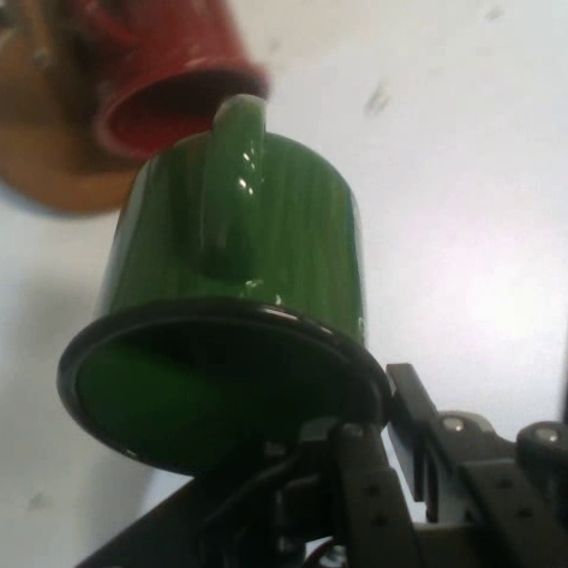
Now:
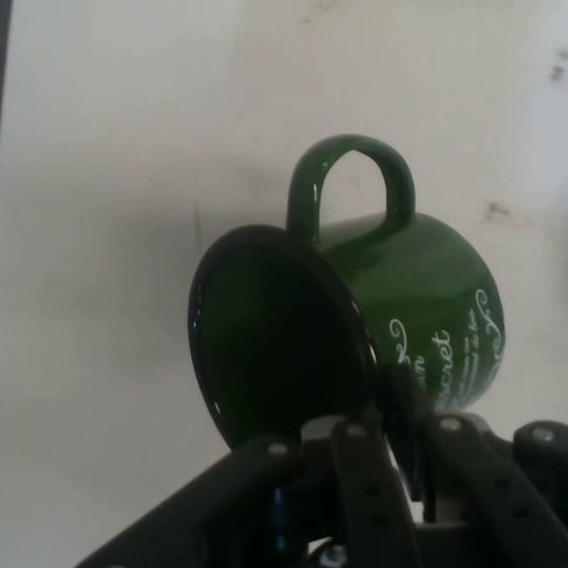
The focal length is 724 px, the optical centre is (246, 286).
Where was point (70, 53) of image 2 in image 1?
out of view
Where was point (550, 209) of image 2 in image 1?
[81, 490]
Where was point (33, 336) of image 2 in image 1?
out of view
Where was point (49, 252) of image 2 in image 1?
out of view
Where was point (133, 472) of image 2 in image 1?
out of view
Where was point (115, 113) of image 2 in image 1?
out of view
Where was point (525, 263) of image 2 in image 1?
[64, 534]
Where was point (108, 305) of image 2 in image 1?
out of view
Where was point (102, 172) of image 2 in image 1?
out of view
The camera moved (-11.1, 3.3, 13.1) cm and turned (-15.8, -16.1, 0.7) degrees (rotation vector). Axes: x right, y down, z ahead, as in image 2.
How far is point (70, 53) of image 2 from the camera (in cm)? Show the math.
Match in image 1: out of view, so can't triangulate
Depth ≈ 38.9 cm
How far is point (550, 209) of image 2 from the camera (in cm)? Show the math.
Match in image 1: (81, 490)
Lens distortion: small
With the camera's turn undone = (81, 490) rotated by (15.8, 16.1, -0.7) degrees = (292, 282)
Shift in x = 292 - 550 = -258 px
Pixels from centre = 292 - 246 = 46 px
Depth = (focal length × move right - pixels from centre × move ahead) / shift = (724 × (-11.1) - 46 × 13.1) / (-258) = (-8036.4 - 602.6) / (-258) = -8639 / (-258) = 33.5 cm
